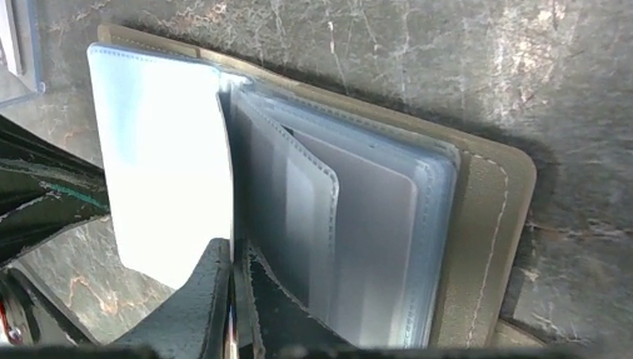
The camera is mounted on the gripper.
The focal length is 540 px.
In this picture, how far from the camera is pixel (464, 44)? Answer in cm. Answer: 10.9 cm
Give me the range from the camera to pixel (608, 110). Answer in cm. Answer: 9.7 cm
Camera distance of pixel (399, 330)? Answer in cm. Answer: 13.7 cm
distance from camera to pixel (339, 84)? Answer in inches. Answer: 5.2 in
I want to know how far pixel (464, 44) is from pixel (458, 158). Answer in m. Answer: 0.023 m
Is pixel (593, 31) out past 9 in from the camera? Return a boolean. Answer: False
